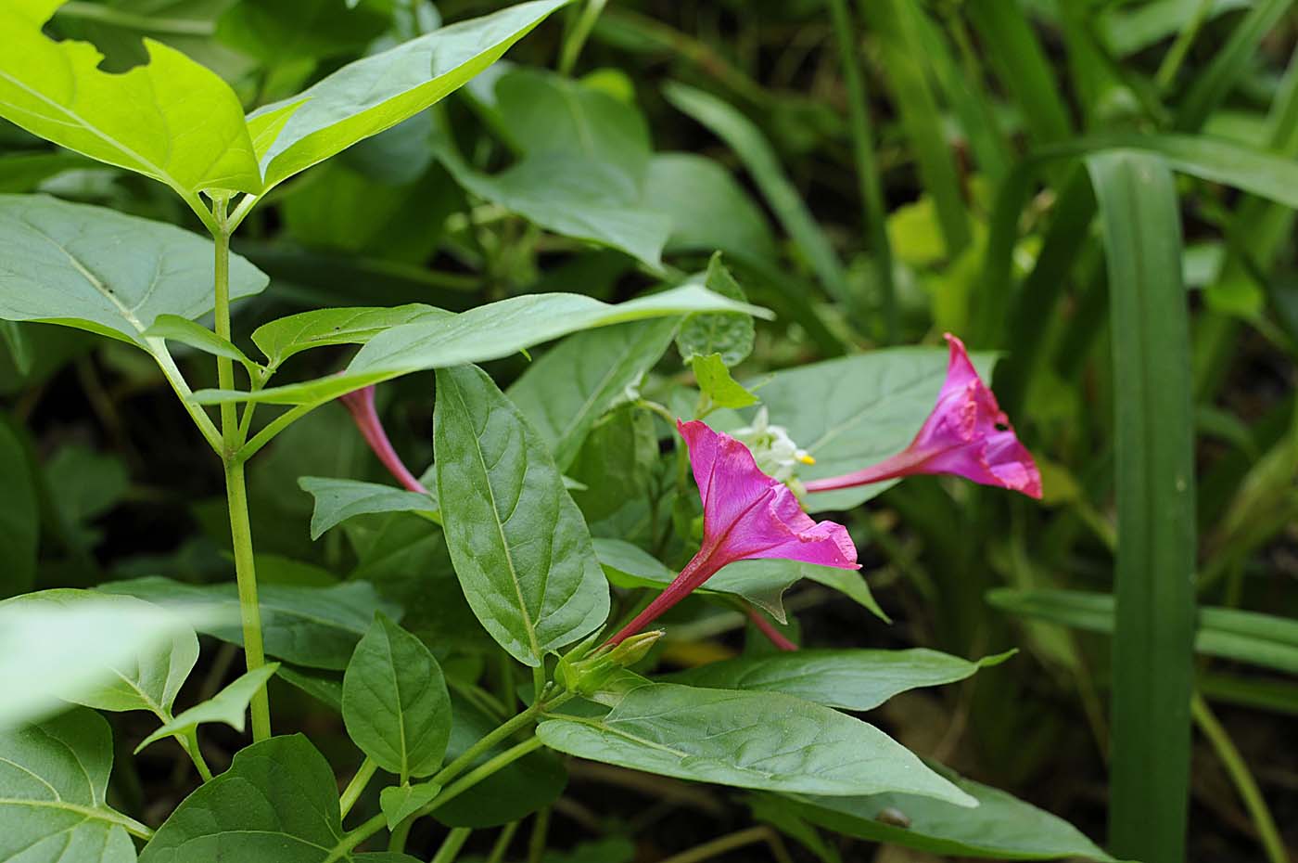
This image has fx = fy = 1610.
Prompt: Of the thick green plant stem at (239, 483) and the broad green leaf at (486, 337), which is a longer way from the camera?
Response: the thick green plant stem

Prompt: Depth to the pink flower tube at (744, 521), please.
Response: 25.6 cm

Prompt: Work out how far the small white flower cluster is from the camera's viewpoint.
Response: 28.9 cm

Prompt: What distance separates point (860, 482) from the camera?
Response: 30.6 cm

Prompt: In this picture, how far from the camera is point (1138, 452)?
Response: 35.1 cm

